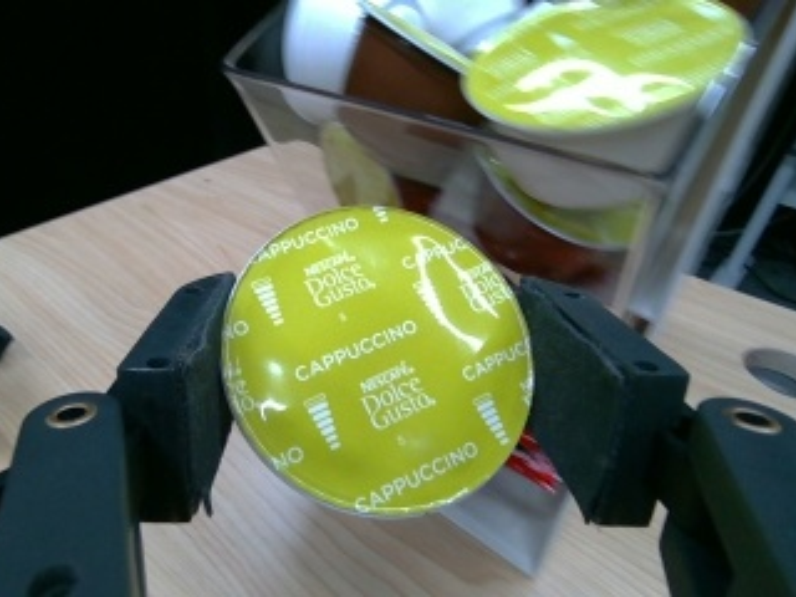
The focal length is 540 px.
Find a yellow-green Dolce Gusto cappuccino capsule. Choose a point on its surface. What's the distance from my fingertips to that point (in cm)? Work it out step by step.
Where the fingertips would meet: pixel (375, 329), depth ≈ 11.2 cm
Yellow-green Dolce Gusto cappuccino capsule: pixel (379, 356), depth ≈ 7.8 cm
Ahead = object depth - fingertip depth = 7.8 - 11.2 = -3.4 cm
Right of the fingertips ≈ -0.2 cm
Down from the fingertips ≈ 0.2 cm
Total distance = √(ahead² + right² + down²) = √((-3.4)² + (-0.2)² + 0.2²) = 3.4 cm
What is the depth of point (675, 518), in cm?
6.8
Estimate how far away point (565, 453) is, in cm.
8.1
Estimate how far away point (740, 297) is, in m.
0.41
